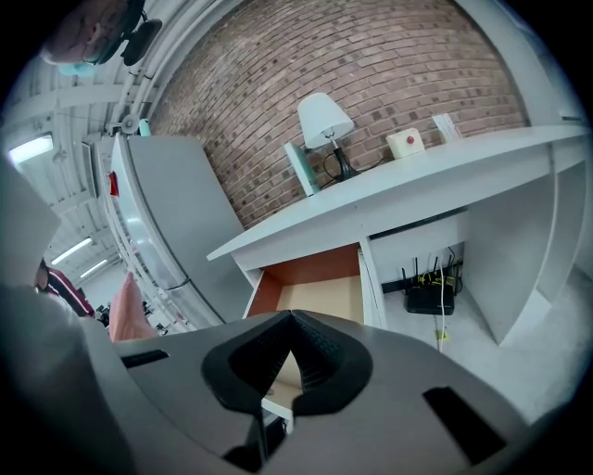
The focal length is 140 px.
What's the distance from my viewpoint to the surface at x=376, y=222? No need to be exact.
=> 7 inches
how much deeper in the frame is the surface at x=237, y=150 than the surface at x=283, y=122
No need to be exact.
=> 5 inches
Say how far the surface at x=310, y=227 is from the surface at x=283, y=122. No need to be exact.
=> 27 inches
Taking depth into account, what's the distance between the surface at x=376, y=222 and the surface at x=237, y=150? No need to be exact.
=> 34 inches
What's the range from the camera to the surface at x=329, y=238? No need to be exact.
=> 9 inches
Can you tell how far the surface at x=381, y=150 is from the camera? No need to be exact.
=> 20 inches
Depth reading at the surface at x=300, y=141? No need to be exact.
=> 24 inches
